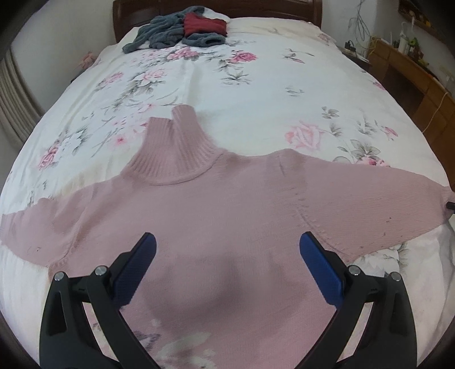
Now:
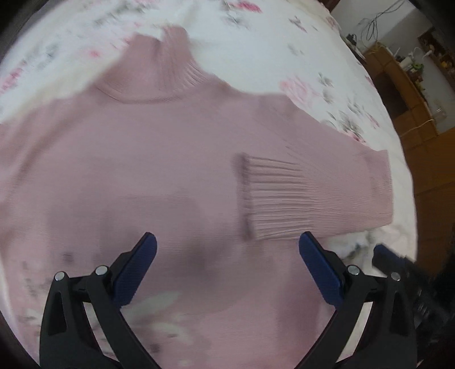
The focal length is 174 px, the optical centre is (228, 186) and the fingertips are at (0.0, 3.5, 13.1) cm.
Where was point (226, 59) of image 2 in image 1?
[233, 126]
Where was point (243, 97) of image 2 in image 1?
[252, 162]
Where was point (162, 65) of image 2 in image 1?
[177, 146]
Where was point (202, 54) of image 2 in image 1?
[210, 126]
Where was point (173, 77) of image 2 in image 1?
[188, 157]
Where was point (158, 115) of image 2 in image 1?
[182, 193]
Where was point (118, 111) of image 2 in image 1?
[149, 193]
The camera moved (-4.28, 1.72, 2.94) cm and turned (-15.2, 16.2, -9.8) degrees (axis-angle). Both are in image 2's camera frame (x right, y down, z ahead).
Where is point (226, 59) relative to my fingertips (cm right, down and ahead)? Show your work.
In image 1: (233, 126)
Lens distortion: large, but it mostly cancels out here
Corrected for the turn = (233, 126) rotated by (15.2, -16.2, 9.8) degrees = (196, 63)
Disparity in x = 196 − 226 = -30 px
Pixels from centre = 196 − 228 = -32 px
Depth = (focal length × move right − pixels from centre × move ahead) ÷ disparity = (174 × (-4.28) − (-32) × 2.94) ÷ (-30) = (-744.72 − (-94.08)) ÷ (-30) = -650.64 ÷ (-30) = 21.7 cm
Right of the camera ≈ -0.3 cm
Down from the camera ≈ -19.7 cm
Offset = (right, down, depth) − fingertips = (-0.3, -19.7, 21.7) − (0.0, 3.5, 13.1) = (-0.3, -23.2, 8.6) cm
If I closed now, would that point be between the fingertips? no
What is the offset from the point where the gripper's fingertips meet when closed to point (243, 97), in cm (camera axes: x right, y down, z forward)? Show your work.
In image 1: (252, 162)
Lens distortion: small
Corrected for the turn = (252, 162) rotated by (15.2, -16.2, 9.8) degrees = (211, 113)
Disparity in x = 211 − 243 = -32 px
Pixels from centre = 211 − 228 = -17 px
Depth = (focal length × move right − pixels from centre × move ahead) ÷ disparity = (174 × (-4.28) − (-17) × 2.94) ÷ (-32) = (-744.72 − (-49.98)) ÷ (-32) = -694.74 ÷ (-32) = 21.7 cm
Right of the camera ≈ 2.1 cm
Down from the camera ≈ -12.3 cm
Offset = (right, down, depth) − fingertips = (2.1, -12.3, 21.7) − (0.0, 3.5, 13.1) = (2.1, -15.8, 8.6) cm
If I closed now, would that point be between the fingertips? no
